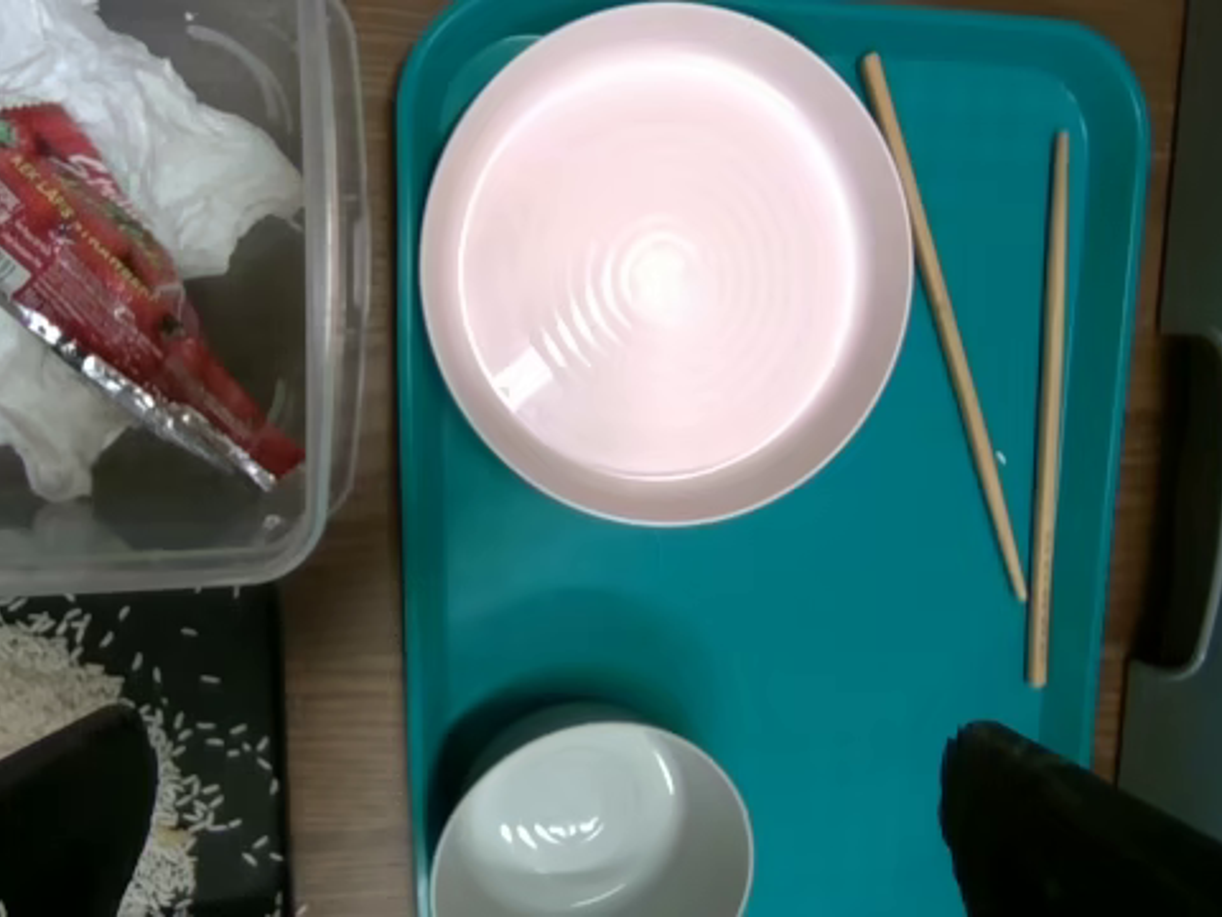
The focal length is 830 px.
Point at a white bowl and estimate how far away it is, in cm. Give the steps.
Position in the image: (596, 829)
Edges: (451, 818), (747, 818)
Size in pixels = 747 - 451 = 296 px
True size ≈ 11.3 cm
Depth = focal length · true size / size in pixels = 830 · 11.3 / 296 = 31.7 cm
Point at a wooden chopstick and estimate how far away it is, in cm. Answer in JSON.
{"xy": [882, 100], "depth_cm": 32.3}
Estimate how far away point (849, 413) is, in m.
0.323
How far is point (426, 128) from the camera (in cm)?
29.0
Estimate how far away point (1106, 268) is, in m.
0.345
